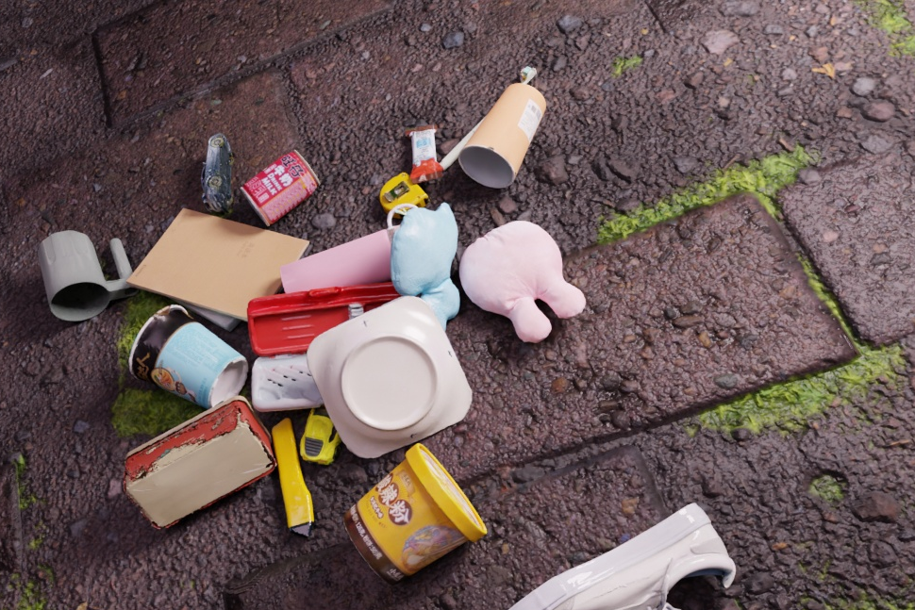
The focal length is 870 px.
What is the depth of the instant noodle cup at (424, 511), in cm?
92.4
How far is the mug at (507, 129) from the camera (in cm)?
111.8
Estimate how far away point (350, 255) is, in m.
1.06
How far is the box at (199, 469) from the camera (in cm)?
102.1
